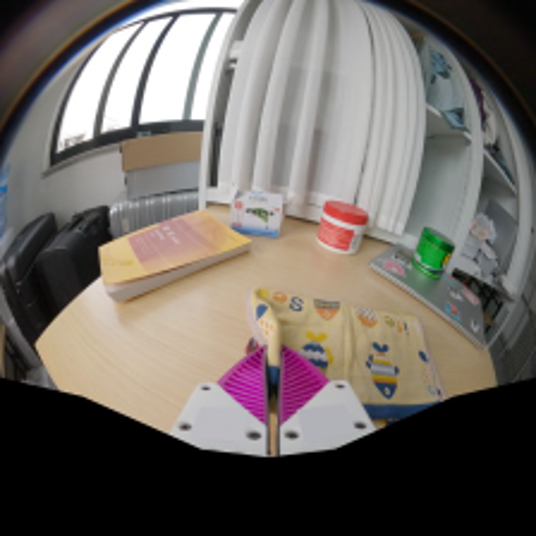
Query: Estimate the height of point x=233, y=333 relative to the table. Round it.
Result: Around 0.00 metres
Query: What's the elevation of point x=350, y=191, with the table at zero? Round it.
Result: Around 0.12 metres
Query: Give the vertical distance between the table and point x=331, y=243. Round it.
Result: Around 0.02 metres
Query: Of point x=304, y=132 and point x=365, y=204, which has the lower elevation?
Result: Point x=365, y=204
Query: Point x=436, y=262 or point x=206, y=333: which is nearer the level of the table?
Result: Point x=206, y=333
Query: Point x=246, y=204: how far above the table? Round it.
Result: Around 0.07 metres
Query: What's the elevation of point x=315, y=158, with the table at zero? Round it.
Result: Around 0.17 metres
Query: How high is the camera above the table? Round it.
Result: Around 0.18 metres
